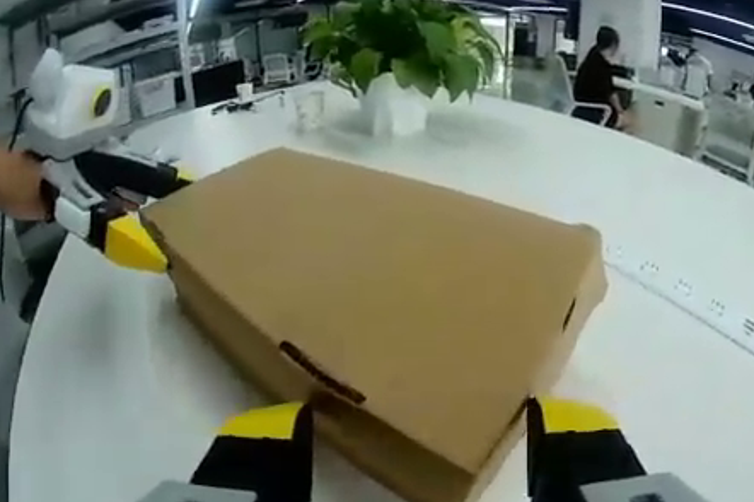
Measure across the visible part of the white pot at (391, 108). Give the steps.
True size ~ 13.2 cm
Edges: (362, 105), (429, 105)
Size in pixels = 429 - 362 = 67 px
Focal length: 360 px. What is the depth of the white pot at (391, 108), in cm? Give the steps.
Distance = focal length * true size / size in pixels = 360 * 13.2 / 67 = 70.9 cm
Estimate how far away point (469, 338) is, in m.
0.12
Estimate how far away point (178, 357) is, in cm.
22.1
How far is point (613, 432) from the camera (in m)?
0.07
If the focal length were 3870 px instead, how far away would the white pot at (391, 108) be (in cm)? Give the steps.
Distance = focal length * true size / size in pixels = 3870 * 13.2 / 67 = 762.4 cm
